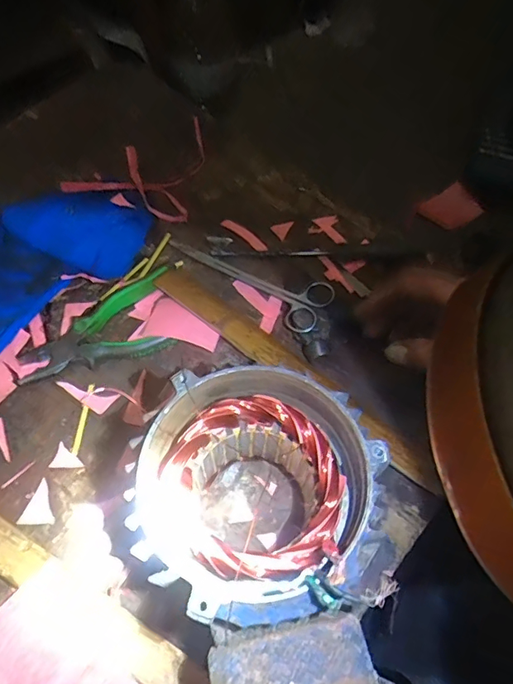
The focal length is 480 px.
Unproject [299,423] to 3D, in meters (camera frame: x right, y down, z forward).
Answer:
(0.029, 0.054, 0.323)

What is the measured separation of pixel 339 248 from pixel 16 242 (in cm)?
35.3

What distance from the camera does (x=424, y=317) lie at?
0.39m

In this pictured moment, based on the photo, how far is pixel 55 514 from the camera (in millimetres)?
422

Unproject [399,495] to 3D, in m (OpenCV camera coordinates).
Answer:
(0.128, 0.138, 0.436)

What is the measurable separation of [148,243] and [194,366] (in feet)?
0.56

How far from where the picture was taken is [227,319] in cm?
50.2

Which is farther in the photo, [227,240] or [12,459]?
[227,240]

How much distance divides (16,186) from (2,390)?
0.35m

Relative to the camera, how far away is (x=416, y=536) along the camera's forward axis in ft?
1.39

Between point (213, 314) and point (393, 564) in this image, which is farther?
point (213, 314)

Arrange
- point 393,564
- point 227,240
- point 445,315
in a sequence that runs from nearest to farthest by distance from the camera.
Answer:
point 445,315, point 393,564, point 227,240

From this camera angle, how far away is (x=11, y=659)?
36.1 centimetres

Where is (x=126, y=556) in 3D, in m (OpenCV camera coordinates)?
(-0.108, 0.178, 0.401)

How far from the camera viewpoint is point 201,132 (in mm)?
673

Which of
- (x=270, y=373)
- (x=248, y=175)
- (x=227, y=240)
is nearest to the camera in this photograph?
(x=270, y=373)

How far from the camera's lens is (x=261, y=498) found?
435 mm

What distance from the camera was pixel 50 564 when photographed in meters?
0.40

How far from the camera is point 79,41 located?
119.2 centimetres

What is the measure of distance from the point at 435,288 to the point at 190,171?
40.2cm

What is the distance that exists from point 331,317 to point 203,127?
35.3cm

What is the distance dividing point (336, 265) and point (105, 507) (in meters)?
0.35

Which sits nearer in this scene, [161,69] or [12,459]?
[12,459]
